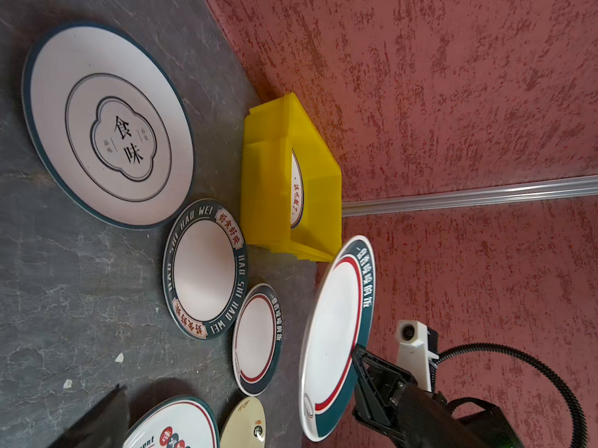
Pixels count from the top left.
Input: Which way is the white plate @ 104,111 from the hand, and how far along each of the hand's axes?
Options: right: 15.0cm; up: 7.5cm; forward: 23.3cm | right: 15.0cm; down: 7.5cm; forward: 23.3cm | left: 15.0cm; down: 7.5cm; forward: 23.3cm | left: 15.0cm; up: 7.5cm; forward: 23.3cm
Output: left: 15.0cm; up: 7.5cm; forward: 23.3cm
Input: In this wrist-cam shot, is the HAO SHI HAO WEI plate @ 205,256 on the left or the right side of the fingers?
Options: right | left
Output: left
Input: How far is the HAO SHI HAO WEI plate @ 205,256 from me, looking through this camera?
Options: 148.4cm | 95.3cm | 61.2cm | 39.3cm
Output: 39.3cm
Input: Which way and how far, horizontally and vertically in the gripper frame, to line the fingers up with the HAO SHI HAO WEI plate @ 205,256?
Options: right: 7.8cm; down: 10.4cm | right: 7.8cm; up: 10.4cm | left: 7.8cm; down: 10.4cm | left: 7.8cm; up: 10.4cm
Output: left: 7.8cm; down: 10.4cm
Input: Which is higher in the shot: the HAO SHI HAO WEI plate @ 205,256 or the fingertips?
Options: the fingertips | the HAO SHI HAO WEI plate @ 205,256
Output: the HAO SHI HAO WEI plate @ 205,256
